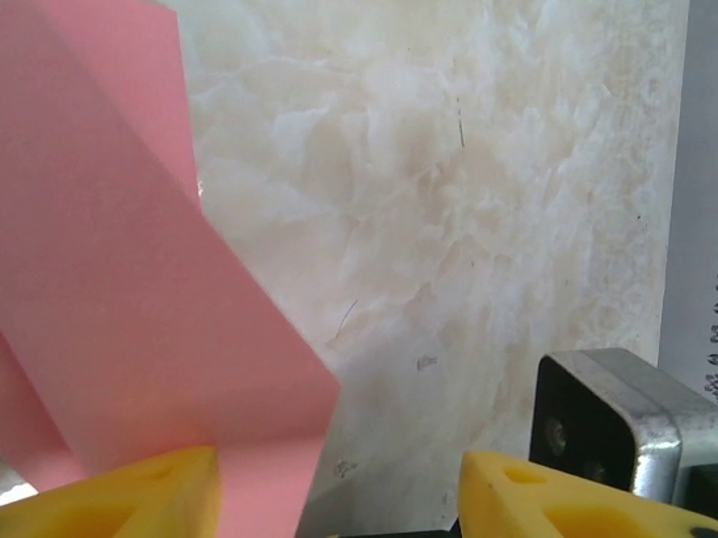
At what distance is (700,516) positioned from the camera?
0.067 m

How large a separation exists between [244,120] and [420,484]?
0.515 ft

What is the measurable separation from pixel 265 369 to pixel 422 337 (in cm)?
10.8

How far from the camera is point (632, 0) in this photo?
347mm

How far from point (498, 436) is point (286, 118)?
19.6cm

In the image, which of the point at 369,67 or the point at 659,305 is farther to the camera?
the point at 659,305

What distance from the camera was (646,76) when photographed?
15.49 inches

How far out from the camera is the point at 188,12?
111mm

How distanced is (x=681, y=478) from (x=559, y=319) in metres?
0.225

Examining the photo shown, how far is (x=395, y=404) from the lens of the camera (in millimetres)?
187

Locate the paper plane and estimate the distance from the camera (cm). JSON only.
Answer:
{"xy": [124, 268], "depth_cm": 8.5}

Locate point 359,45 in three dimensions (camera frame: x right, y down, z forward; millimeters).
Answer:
(0, -65, 153)

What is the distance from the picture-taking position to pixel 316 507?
0.524ft

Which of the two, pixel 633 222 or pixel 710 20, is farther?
pixel 710 20

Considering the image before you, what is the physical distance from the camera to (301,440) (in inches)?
4.01

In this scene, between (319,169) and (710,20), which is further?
(710,20)

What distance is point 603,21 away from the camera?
310 mm

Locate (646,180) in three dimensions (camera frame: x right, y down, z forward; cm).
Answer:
(23.1, -7.1, 42.5)
